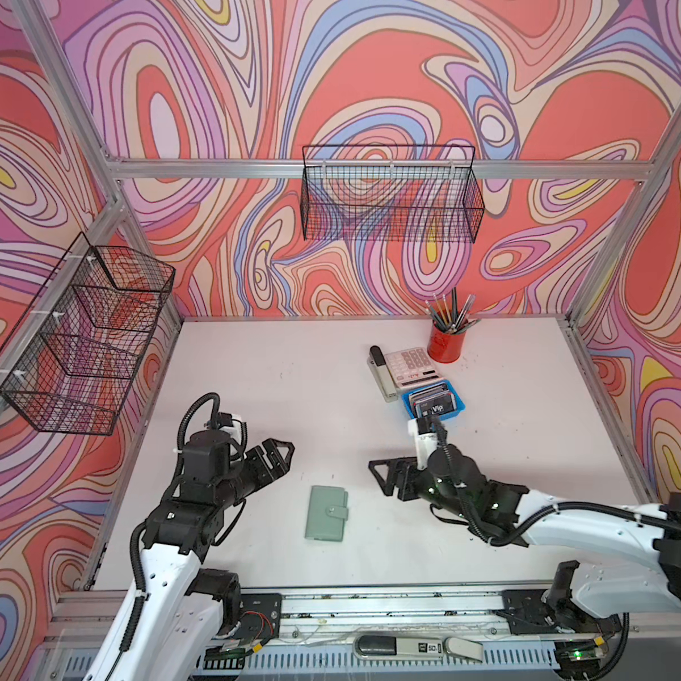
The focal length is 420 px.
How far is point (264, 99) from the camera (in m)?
0.846
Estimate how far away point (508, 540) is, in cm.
57.8
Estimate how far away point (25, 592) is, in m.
0.689
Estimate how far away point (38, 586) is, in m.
0.719
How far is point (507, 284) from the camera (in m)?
1.208
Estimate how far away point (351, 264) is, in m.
1.154
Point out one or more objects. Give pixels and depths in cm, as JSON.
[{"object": "aluminium base rail", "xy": [320, 632], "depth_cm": 73.8}, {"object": "pink desk calculator", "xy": [416, 367], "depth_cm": 110.1}, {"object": "red metal pencil bucket", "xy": [441, 345], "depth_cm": 107.6}]
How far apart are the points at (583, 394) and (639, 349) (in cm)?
16.6
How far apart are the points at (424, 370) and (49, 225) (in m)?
0.856
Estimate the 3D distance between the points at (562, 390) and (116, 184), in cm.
117.6
